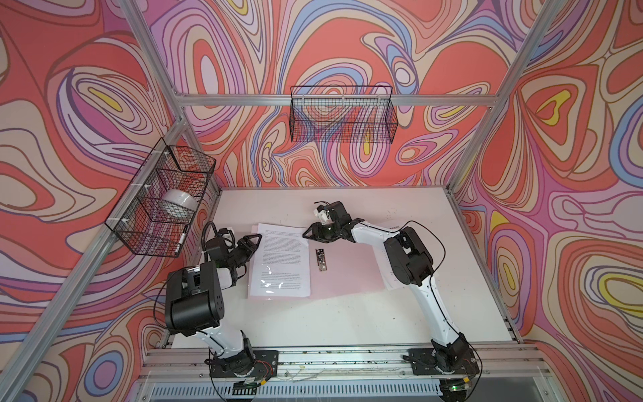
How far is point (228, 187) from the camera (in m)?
1.262
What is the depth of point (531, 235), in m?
0.790
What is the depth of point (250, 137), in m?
1.064
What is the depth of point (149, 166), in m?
0.761
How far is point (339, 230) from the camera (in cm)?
86.4
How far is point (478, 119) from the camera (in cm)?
101.4
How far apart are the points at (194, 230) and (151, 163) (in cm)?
25.1
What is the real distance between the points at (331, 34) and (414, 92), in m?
0.375
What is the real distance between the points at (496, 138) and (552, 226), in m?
0.435
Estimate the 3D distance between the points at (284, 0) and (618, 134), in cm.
93.0
